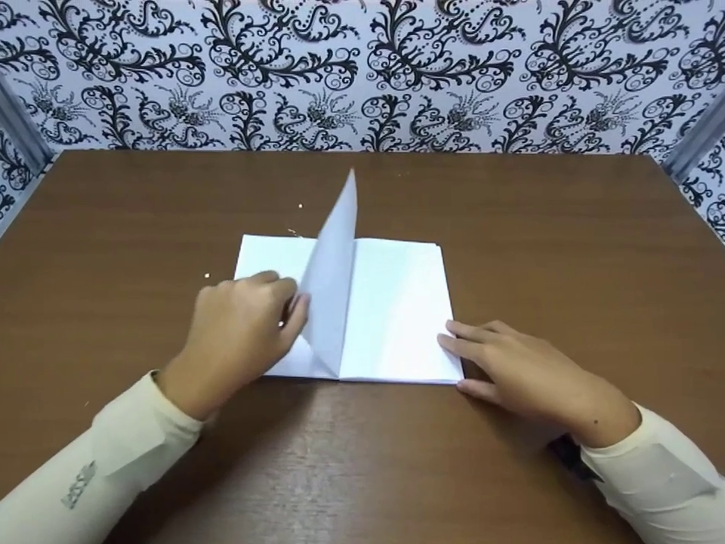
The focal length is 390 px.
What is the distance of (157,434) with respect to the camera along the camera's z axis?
0.276 m

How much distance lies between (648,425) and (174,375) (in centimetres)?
37.9

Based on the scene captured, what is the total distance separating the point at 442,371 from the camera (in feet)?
1.542

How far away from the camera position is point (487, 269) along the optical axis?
0.649 m

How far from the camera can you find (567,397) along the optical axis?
0.354 metres

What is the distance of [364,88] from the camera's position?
2.075ft

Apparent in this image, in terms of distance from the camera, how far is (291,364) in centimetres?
44.9

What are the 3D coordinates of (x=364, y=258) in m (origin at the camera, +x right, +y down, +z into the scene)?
(0.001, -0.019, 0.552)

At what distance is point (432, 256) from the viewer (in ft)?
1.879

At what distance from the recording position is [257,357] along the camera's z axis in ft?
1.064

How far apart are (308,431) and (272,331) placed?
15.6cm

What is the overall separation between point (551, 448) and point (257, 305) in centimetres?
33.7

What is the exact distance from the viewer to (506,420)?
0.443 m

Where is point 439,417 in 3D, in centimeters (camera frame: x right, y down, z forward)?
(8.3, 15.8, 44.0)

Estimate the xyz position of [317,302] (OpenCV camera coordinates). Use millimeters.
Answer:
(-50, 33, 420)
